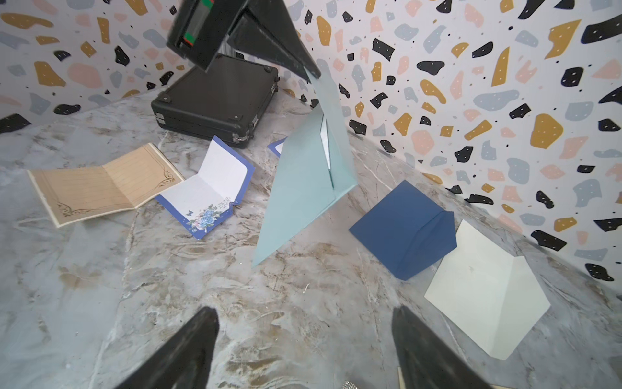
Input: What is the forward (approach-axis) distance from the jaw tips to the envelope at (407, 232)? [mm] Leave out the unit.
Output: 298
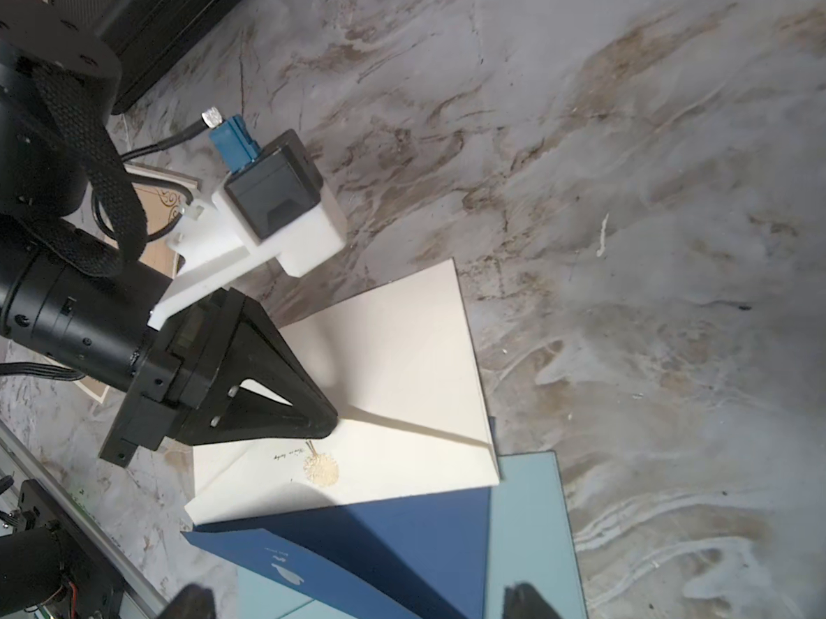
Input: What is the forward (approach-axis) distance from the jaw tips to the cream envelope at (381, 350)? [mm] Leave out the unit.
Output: 177
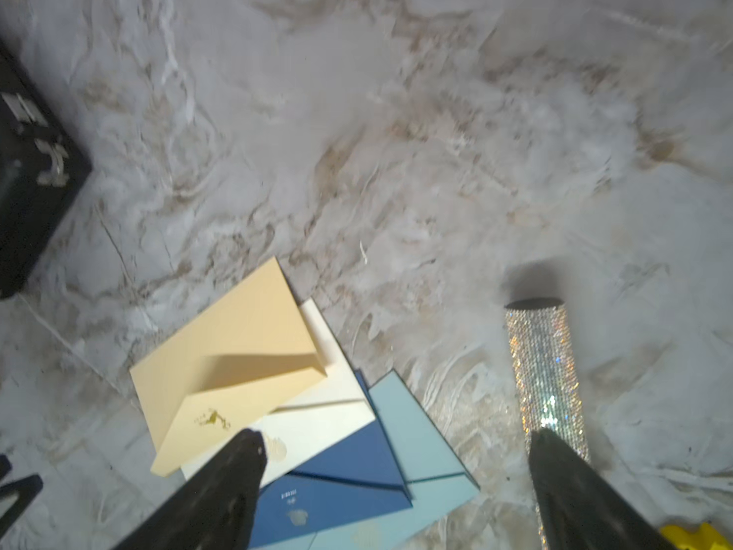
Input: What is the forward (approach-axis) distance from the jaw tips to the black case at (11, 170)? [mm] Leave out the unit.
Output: 233
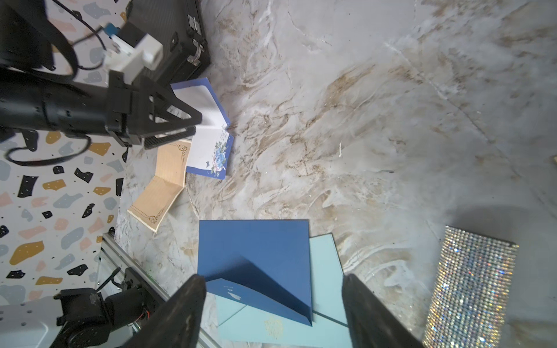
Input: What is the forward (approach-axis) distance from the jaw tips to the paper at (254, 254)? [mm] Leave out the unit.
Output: 144
